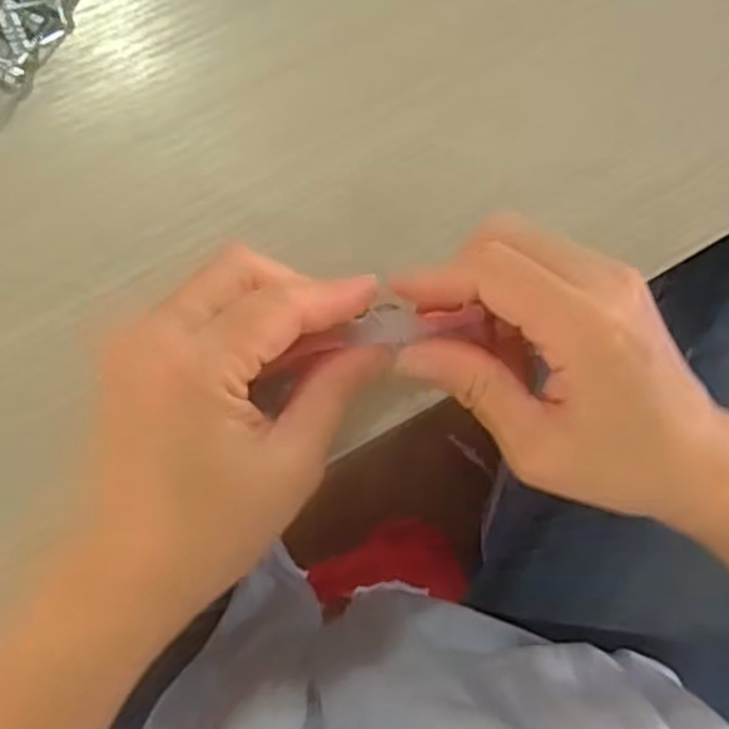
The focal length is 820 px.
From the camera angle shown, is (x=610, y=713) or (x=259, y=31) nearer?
(x=610, y=713)

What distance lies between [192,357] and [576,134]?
0.179m

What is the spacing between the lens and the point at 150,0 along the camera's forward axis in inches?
12.26

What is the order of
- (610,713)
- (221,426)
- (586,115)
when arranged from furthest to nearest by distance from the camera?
(586,115)
(610,713)
(221,426)

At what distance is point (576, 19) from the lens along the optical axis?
32.5 cm

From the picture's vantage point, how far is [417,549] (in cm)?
103.9

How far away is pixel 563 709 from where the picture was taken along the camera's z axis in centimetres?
29.9

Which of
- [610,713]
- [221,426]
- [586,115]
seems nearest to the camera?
[221,426]

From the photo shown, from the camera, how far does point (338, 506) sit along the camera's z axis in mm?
1029

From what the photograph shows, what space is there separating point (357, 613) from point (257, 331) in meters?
0.259

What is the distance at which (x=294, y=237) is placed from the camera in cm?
30.6

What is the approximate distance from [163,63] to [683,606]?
327 mm

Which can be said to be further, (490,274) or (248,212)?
(248,212)

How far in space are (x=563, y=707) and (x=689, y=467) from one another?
0.358 feet

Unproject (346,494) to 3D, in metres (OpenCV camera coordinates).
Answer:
(-0.022, 0.163, 1.027)

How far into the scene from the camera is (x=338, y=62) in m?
0.321

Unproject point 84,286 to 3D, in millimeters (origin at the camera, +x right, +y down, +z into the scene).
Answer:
(-101, -28, 302)

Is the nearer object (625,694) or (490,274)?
(490,274)

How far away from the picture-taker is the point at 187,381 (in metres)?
0.228

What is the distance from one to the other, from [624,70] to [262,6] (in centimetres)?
14.4

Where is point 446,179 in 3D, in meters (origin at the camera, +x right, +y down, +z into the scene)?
(0.032, -0.071, 0.314)

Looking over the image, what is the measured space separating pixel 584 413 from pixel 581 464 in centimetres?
1.7

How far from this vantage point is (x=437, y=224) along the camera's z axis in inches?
12.24
